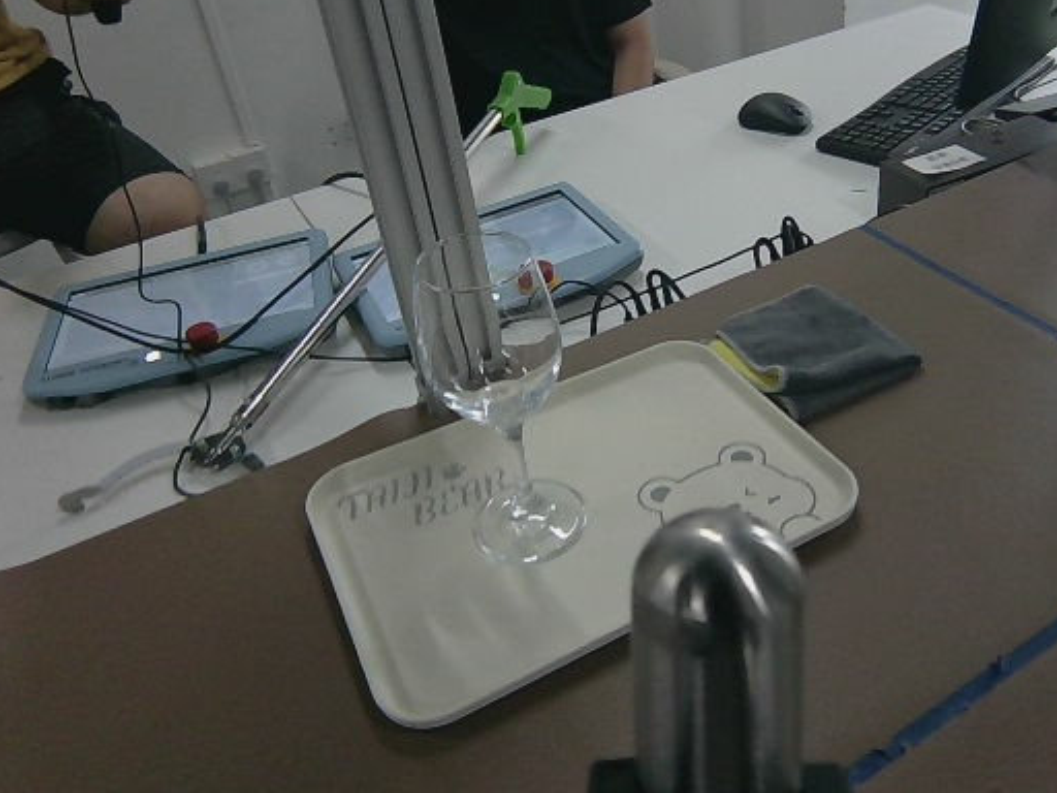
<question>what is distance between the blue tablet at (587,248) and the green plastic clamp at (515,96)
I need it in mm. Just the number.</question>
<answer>339</answer>
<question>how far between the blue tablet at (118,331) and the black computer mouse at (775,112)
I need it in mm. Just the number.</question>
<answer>859</answer>
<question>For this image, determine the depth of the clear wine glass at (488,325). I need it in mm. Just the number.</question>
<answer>497</answer>
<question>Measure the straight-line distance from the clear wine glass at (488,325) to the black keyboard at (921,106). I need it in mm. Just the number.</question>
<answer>1012</answer>
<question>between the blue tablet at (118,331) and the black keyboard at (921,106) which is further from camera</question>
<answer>black keyboard</answer>
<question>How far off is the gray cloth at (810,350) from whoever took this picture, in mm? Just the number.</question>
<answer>715</answer>
